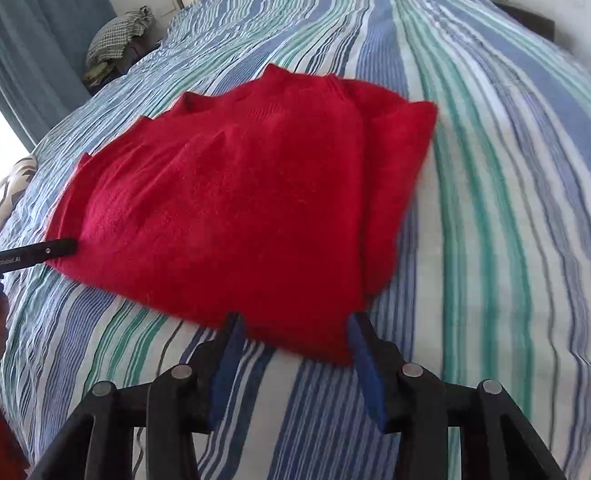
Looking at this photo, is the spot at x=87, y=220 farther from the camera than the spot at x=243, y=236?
yes
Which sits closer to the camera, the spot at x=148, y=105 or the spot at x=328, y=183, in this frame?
the spot at x=328, y=183
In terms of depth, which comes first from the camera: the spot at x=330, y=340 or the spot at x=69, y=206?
the spot at x=330, y=340
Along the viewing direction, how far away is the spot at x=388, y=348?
0.086 meters
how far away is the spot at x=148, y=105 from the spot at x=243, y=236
0.431 meters
